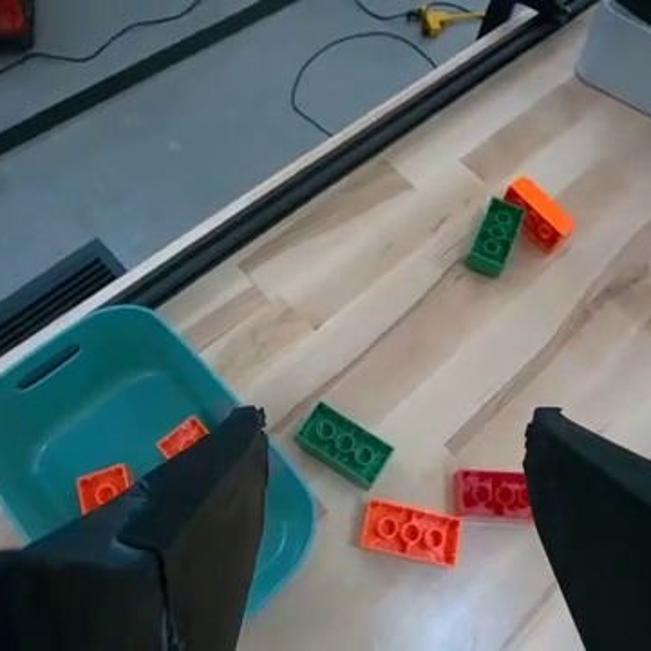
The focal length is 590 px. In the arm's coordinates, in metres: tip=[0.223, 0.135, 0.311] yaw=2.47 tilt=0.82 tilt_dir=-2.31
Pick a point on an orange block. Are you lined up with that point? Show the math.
Orange block: at (405, 532)
Spot straight below the gripper: (325, 573)
Offset right in the image ≈ 0.053 m
Offset up in the image ≈ 0.025 m
Image right, in the arm's axes = (cos(yaw), sin(yaw)) = (cos(2.47), sin(2.47)) = (-0.783, 0.622)
Image up, in the arm's axes = (-sin(yaw), cos(yaw)) = (-0.622, -0.783)
Move = offset right × image right + offset up × image up = 0.053 × (-0.783, 0.622) + 0.025 × (-0.622, -0.783) = (-0.057, 0.013) m
Target = tip + move = (0.223, 0.135) + (-0.057, 0.013) = (0.166, 0.148) m
Length of the move = √((-0.057)² + 0.013²) = 0.058 m
Lined up (within 0.02 m)? 0.058 ≥ 0.02, so no
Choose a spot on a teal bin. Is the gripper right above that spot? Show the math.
Teal bin: at (73, 415)
Spot straight below the gripper: (325, 573)
Offset right in the image ≈ -0.183 m
Offset up in the image ≈ 0.102 m
Image right, in the arm's axes = (cos(yaw), sin(yaw)) = (cos(2.47), sin(2.47)) = (-0.783, 0.622)
Image up, in the arm's axes = (-sin(yaw), cos(yaw)) = (-0.622, -0.783)
Move = offset right × image right + offset up × image up = -0.183 × (-0.783, 0.622) + 0.102 × (-0.622, -0.783) = (0.080, -0.194) m
Target = tip + move = (0.223, 0.135) + (0.080, -0.194) = (0.303, -0.059) m
Length of the move = √(0.080² + (-0.194)²) = 0.210 m
Lined up (within 0.02 m)? 0.210 ≥ 0.02, so no
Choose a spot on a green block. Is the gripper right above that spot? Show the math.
Green block: at (337, 442)
Spot straight below the gripper: (325, 573)
Offset right in the image ≈ 0.005 m
Offset up in the image ≈ 0.083 m
Image right, in the arm's axes = (cos(yaw), sin(yaw)) = (cos(2.47), sin(2.47)) = (-0.783, 0.622)
Image up, in the arm's axes = (-sin(yaw), cos(yaw)) = (-0.622, -0.783)
Move = offset right × image right + offset up × image up = 0.005 × (-0.783, 0.622) + 0.083 × (-0.622, -0.783) = (-0.056, -0.062) m
Target = tip + move = (0.223, 0.135) + (-0.056, -0.062) = (0.167, 0.073) m
Length of the move = √((-0.056)² + (-0.062)²) = 0.084 m
Lined up (within 0.02 m)? 0.084 ≥ 0.02, so no
